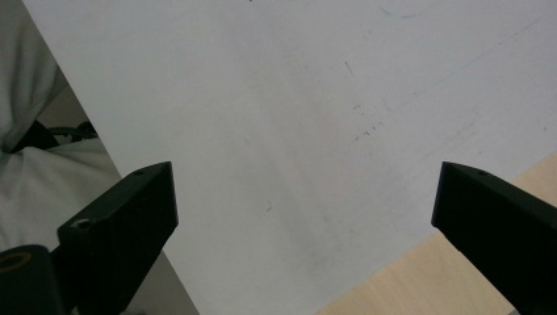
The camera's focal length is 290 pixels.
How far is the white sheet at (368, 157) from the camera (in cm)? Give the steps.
Physical size ≈ 42.5 cm
Edge pixels: (112, 157), (543, 157)
Apparent size = 543 - 112 = 431 px
Depth = focal length · physical size / apparent size = 290 · 42.5 / 431 = 28.6 cm
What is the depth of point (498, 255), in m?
0.074
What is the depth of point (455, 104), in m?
0.290
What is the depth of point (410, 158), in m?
0.280
